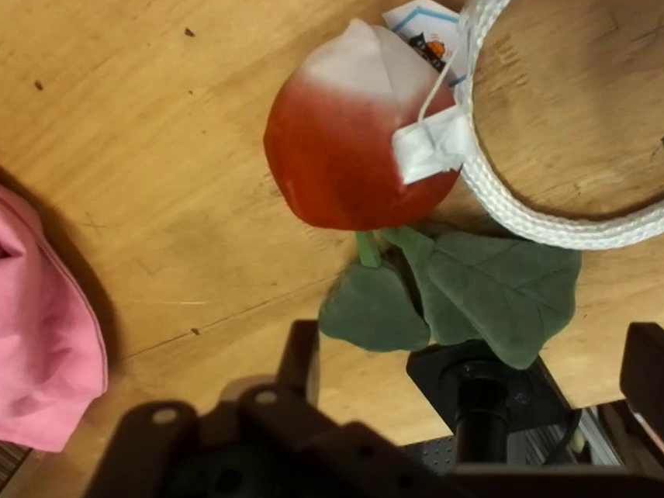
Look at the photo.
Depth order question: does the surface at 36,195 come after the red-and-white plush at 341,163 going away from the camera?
Yes
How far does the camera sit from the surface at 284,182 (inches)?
8.8in
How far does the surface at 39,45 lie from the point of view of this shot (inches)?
11.4in
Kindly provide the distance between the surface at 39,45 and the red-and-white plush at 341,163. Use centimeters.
18.3cm
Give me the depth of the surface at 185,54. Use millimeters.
272mm
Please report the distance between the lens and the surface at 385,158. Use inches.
7.7in
